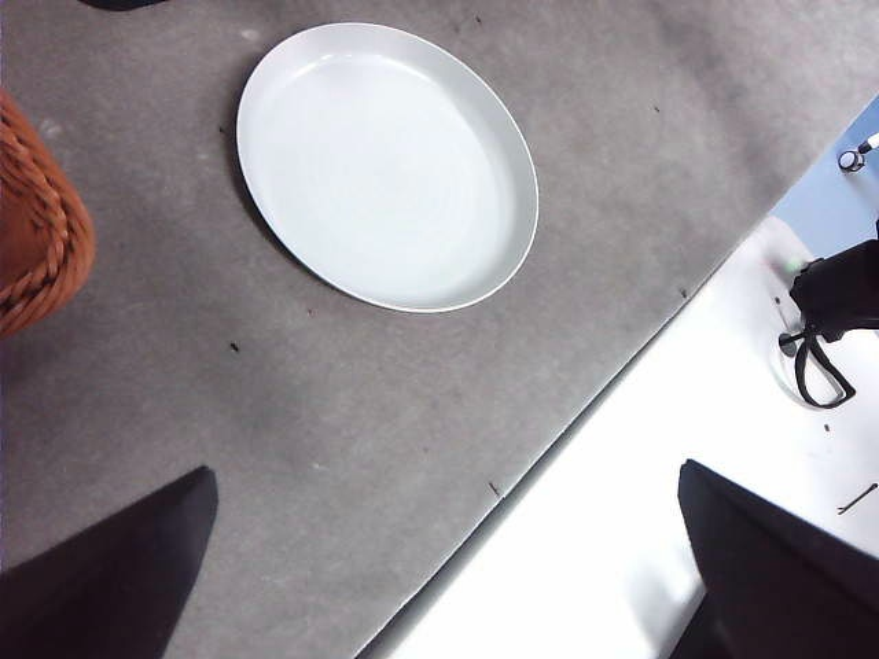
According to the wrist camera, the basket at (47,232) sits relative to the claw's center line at 0.9 inches up.
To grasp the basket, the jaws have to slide left.
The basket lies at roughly 9.2 inches from the camera.
